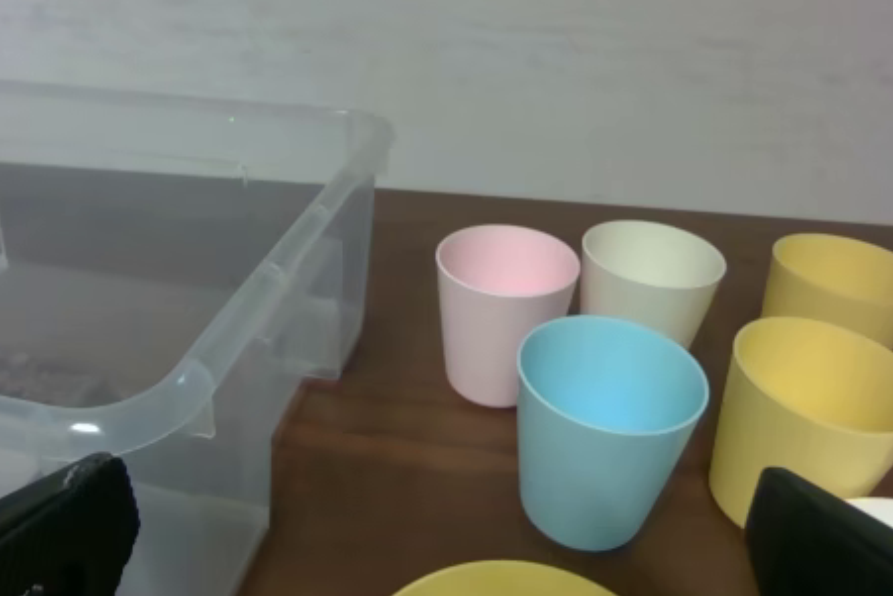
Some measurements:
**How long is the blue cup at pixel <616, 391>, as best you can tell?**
Around 4.0 inches long.

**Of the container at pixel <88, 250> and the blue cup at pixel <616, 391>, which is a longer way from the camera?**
The container, it's more distant.

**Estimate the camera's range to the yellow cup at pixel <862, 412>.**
Estimated at 11.4 inches.

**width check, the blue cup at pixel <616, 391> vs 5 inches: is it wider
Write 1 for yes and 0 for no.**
0

